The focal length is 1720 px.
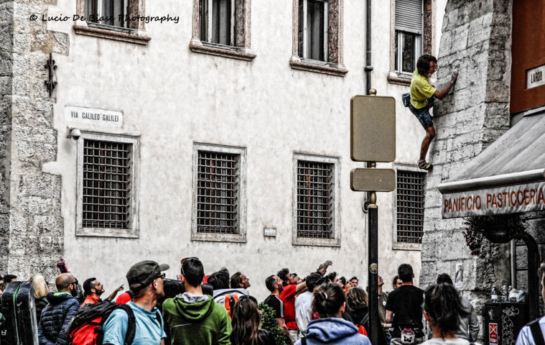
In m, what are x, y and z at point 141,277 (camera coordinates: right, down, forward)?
(-0.83, 0.67, 10.93)

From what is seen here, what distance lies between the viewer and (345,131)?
38.0 metres

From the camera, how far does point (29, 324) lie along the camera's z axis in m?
14.0

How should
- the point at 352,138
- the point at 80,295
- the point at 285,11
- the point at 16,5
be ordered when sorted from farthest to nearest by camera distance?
the point at 285,11 → the point at 16,5 → the point at 80,295 → the point at 352,138

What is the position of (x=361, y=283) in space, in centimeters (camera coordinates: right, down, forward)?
(195, 243, 3773)

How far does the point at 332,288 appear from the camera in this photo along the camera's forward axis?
1020cm

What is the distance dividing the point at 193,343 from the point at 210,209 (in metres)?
22.0

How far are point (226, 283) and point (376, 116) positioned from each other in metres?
3.75

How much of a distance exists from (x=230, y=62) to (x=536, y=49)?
52.0ft

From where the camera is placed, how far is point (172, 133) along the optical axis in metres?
33.6

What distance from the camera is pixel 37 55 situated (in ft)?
102

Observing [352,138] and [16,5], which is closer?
[352,138]

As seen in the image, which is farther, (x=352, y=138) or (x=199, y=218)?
(x=199, y=218)

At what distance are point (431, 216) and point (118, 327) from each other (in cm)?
1217

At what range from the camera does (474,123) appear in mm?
21093

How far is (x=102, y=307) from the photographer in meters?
11.3

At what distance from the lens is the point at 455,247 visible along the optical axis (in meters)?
21.3

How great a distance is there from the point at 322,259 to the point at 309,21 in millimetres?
5400

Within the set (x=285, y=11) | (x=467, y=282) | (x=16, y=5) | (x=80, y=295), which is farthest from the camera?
(x=285, y=11)

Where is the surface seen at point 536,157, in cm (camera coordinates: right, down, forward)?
(262, -15, 1709)

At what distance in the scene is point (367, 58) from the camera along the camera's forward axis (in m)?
38.7

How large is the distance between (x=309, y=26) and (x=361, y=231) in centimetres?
470

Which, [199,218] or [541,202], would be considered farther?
[199,218]
